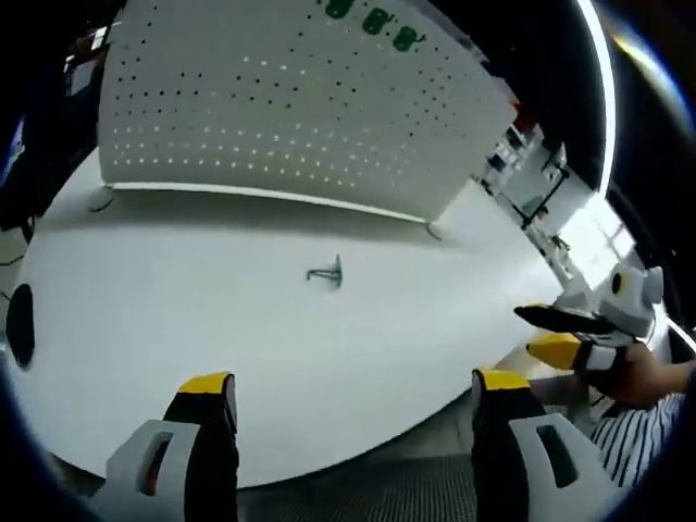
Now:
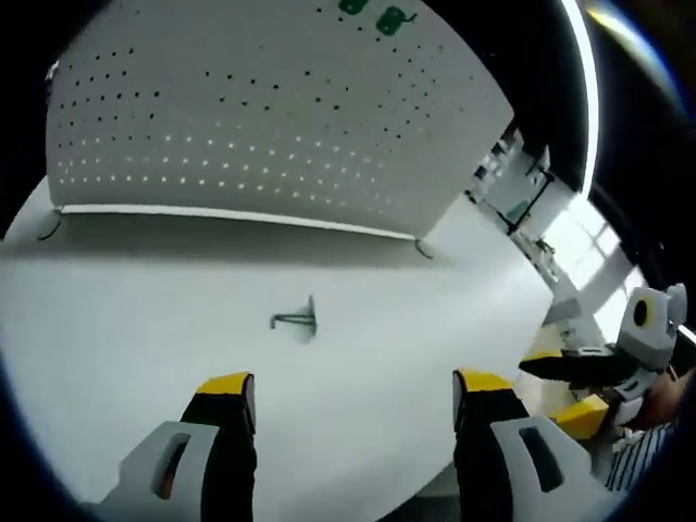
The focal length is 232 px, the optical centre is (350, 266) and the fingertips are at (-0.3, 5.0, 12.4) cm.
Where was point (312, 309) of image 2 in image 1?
[339, 266]
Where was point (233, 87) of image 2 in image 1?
[259, 89]
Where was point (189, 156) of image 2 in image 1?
[223, 143]
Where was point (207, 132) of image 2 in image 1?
[238, 124]
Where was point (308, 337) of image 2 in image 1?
[334, 292]
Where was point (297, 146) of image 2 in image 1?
[316, 137]
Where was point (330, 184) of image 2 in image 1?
[345, 169]
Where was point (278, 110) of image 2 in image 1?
[300, 108]
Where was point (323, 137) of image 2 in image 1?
[340, 131]
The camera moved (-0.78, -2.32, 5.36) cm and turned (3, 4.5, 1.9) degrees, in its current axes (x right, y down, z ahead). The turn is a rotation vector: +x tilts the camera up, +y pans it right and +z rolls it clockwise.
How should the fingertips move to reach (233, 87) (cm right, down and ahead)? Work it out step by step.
Match in image 1: (259, 89)
Lens distortion: too large to triangulate
Depth ≈ 15.8 cm
Right of the camera ≈ -11.9 cm
Down from the camera ≈ -18.1 cm
Offset = (right, down, depth) − fingertips = (-11.9, -18.1, 15.8) − (-0.3, 5.0, 12.4) = (-11.6, -23.1, 3.4) cm
Would closing now pinch that exact spot? no
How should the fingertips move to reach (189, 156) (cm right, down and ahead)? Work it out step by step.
Match in image 1: (223, 143)
Lens distortion: too large to triangulate
Depth ≈ 19.1 cm
Right of the camera ≈ -18.1 cm
Down from the camera ≈ -12.4 cm
Offset = (right, down, depth) − fingertips = (-18.1, -12.4, 19.1) − (-0.3, 5.0, 12.4) = (-17.8, -17.4, 6.7) cm
Would closing now pinch that exact spot? no
